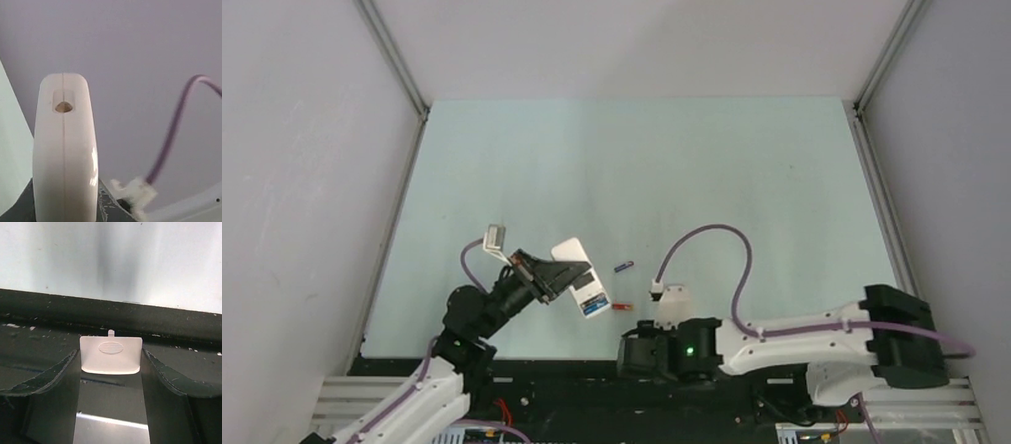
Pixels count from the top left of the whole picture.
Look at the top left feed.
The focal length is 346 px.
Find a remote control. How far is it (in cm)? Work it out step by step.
Pixel: (64, 157)
Opposite edges: (34, 207), (96, 207)
Size in pixels = 96 − 34 = 62 px
Real size ≈ 1.7 cm
Depth = focal length × real size / size in pixels = 346 × 1.7 / 62 = 9.5 cm
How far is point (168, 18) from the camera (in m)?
0.78
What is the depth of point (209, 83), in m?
0.77
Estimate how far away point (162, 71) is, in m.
0.80
